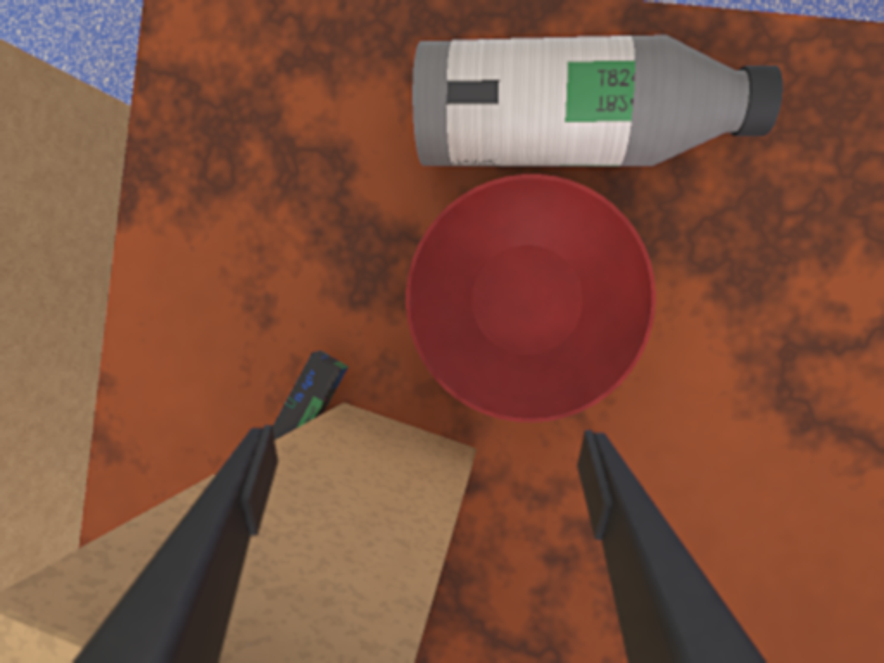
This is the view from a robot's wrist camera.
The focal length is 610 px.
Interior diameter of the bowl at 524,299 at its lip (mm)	112 millimetres
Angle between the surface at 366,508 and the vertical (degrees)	0°
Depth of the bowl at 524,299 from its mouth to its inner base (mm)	34 millimetres
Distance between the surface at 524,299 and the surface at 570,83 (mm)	107 millimetres
